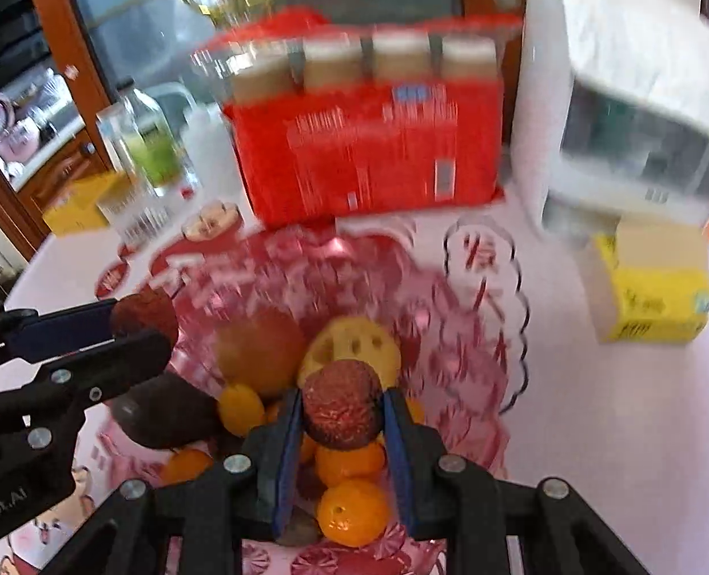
The distance separating the brownish round fruit at column 262, row 350 and the dark avocado at column 167, row 410 is roughly 3.0 in.
Of the dark avocado at column 167, row 410 and the brownish round fruit at column 262, row 350, the one with the larger depth is the brownish round fruit.
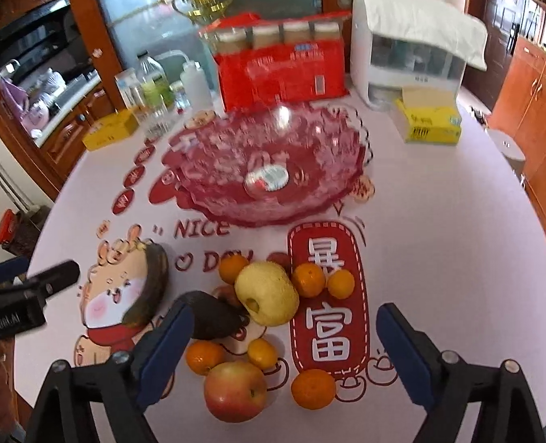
The distance separating point column 356, row 59 and the red bowl at column 268, row 176 is roughly 14.1 in.
Of point column 403, row 210 and the red bowl at column 268, row 176, the one with the larger depth is the red bowl at column 268, row 176.
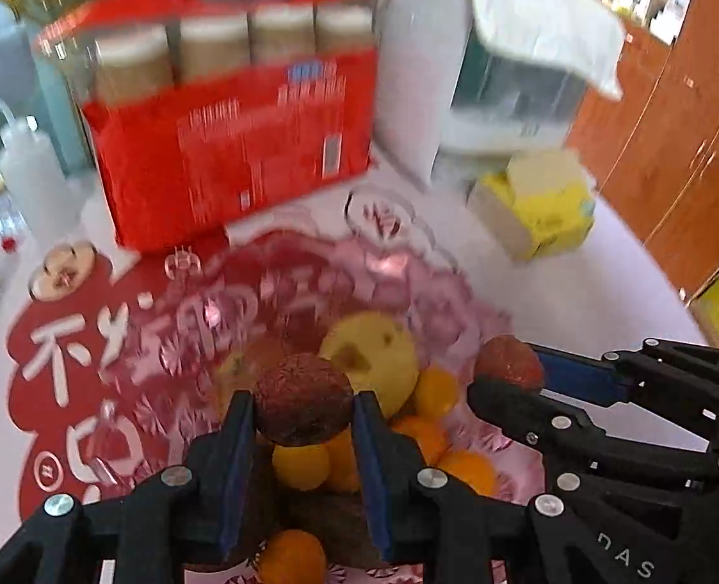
The distance separating point column 275, row 41 and the yellow apple at column 374, row 354 is roughly 10.2 in.
Of point column 338, row 81 and the yellow apple at column 374, row 354, the one with the larger depth is point column 338, row 81.
